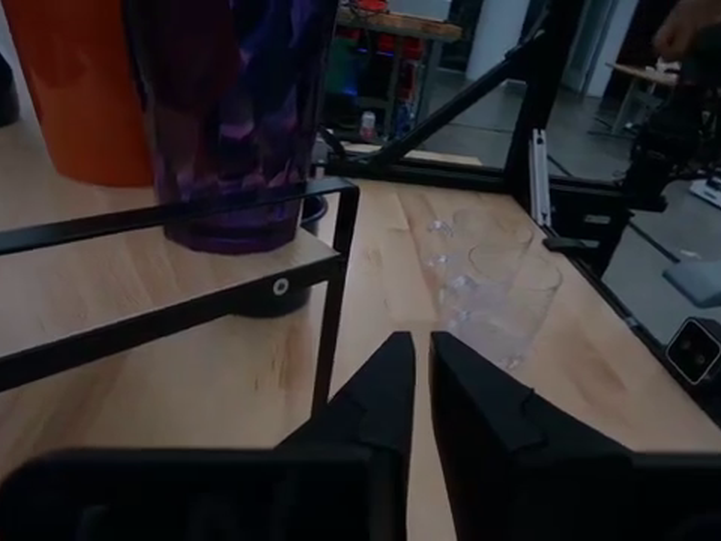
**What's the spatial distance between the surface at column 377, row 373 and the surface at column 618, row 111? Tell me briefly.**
I'd say 556.4 cm.

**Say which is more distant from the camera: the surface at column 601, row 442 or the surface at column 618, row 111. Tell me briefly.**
It's the surface at column 618, row 111.

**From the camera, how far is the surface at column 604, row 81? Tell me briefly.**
493.6 cm or so.

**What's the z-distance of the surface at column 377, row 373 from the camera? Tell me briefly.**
Estimated at 8.2 cm.

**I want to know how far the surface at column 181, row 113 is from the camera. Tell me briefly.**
The surface at column 181, row 113 sits about 17.5 cm away.

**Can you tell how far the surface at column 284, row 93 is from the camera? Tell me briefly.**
The camera is 17.6 cm from the surface at column 284, row 93.

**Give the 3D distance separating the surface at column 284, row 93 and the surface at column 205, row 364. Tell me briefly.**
roughly 24.4 cm

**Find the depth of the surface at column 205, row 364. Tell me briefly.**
It's roughly 36.1 cm from the lens.

